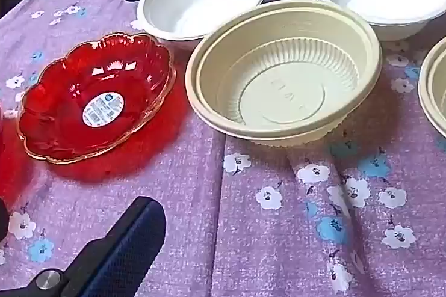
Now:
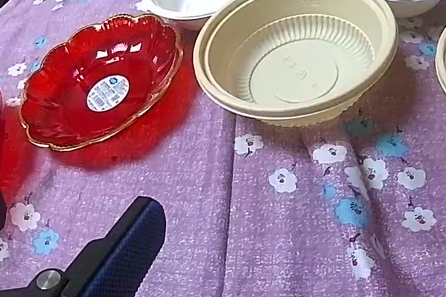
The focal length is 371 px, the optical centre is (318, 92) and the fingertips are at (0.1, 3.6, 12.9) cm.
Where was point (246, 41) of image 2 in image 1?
[237, 63]
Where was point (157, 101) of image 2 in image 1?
[150, 118]
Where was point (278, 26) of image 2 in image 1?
[268, 48]
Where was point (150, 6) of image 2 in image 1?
[145, 25]
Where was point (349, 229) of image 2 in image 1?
[329, 246]
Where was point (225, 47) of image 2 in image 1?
[216, 69]
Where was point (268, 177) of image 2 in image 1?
[255, 194]
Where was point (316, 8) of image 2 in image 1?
[305, 32]
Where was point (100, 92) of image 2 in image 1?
[96, 108]
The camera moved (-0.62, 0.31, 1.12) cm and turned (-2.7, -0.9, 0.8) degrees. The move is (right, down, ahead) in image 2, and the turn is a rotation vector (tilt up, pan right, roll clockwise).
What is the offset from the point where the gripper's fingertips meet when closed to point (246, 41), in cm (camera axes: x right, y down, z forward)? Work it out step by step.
Match in image 1: (237, 63)
Lens distortion: small
Corrected for the turn = (237, 63) rotated by (2.7, 0.9, -0.8) degrees = (242, 47)
Parallax in y = 47 - 41 = 6 px, too small to triangulate
Depth by eye ≈ 31.0 cm
Right of the camera ≈ -6.2 cm
Down from the camera ≈ -4.3 cm
Offset = (right, down, depth) - fingertips = (-6.2, -4.3, 31.0) - (0.1, 3.6, 12.9) = (-6.3, -7.9, 18.1) cm
Between the fingers? no
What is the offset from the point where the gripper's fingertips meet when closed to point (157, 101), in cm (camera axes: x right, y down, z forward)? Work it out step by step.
Match in image 1: (150, 118)
Lens distortion: too large to triangulate
Depth by eye ≈ 25.3 cm
Right of the camera ≈ -11.8 cm
Down from the camera ≈ 0.6 cm
Offset = (right, down, depth) - fingertips = (-11.8, 0.6, 25.3) - (0.1, 3.6, 12.9) = (-11.9, -3.0, 12.4) cm
Between the fingers? no
